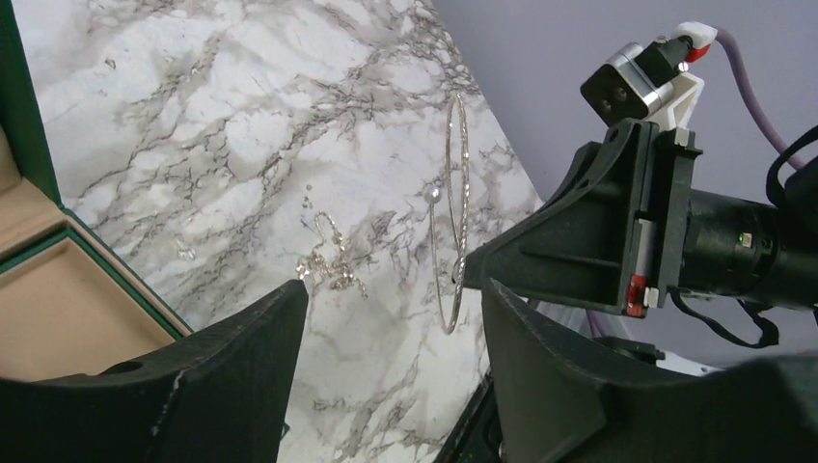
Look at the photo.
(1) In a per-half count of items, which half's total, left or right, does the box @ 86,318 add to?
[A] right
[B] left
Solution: [B]
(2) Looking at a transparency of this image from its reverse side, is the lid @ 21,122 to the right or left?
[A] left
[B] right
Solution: [B]
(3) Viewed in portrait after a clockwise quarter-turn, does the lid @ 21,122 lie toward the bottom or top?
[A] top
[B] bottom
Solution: [A]
